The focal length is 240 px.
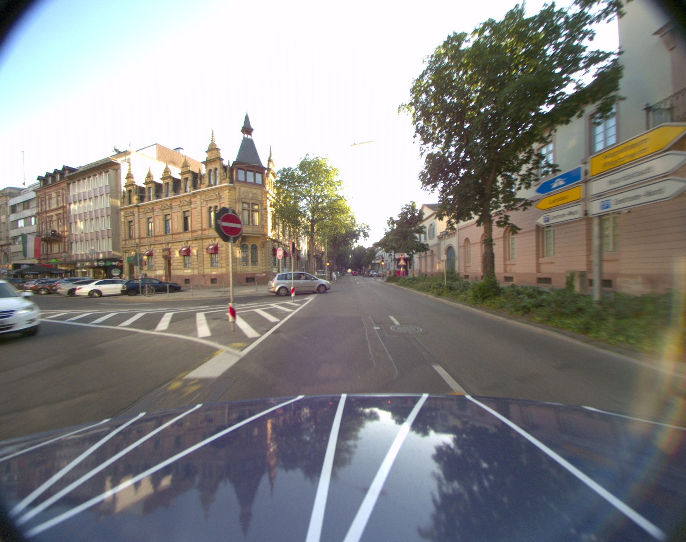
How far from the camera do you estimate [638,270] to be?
9.03 meters

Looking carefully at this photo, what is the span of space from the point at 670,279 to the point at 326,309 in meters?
12.0

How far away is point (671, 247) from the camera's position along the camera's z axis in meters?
8.11

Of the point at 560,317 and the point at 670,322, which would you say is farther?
the point at 560,317

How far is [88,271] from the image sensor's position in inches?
1357

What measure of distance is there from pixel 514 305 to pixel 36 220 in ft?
225

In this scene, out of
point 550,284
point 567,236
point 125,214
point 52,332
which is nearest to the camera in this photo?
point 52,332

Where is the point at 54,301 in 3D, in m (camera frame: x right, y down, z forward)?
(-21.61, 2.04, 17.98)

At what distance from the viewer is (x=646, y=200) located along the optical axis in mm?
4696

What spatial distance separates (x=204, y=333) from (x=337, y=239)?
33488 mm

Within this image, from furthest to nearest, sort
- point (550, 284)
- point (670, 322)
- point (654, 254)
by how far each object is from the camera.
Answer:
point (550, 284), point (654, 254), point (670, 322)

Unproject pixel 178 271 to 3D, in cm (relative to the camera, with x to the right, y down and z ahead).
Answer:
(-1856, -25, 2697)

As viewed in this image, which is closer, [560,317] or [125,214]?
[560,317]

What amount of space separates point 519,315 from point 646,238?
19.8 ft

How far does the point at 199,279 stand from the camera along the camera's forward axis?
26.7 m

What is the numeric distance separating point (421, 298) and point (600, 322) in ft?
29.9

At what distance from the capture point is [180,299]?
1624 centimetres

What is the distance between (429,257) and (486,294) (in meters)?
25.4

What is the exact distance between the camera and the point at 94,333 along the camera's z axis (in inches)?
282

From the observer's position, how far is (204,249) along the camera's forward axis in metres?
25.2

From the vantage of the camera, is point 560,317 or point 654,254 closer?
point 560,317

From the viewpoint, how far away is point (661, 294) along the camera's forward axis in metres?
8.30

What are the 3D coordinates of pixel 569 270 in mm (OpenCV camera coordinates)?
(11659, -190, 12453)
